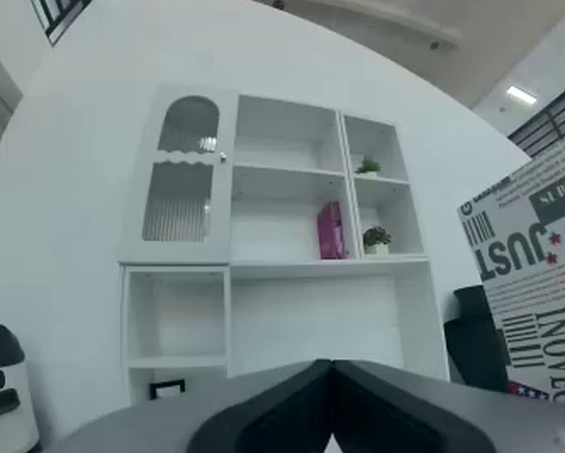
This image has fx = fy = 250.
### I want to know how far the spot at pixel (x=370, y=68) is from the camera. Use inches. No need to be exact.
62 inches.

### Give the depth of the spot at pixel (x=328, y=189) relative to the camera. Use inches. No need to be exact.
38 inches.

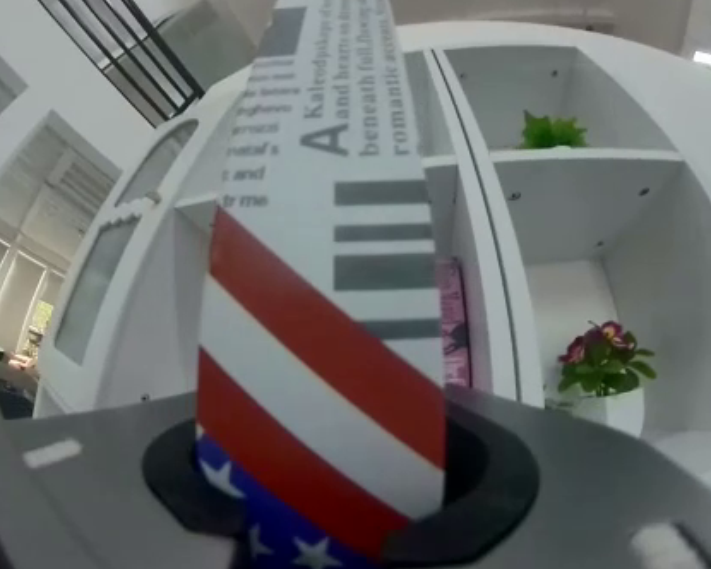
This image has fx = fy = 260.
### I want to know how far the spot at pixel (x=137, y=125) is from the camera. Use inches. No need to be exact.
50 inches.

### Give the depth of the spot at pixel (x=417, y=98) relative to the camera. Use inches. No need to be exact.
17 inches.

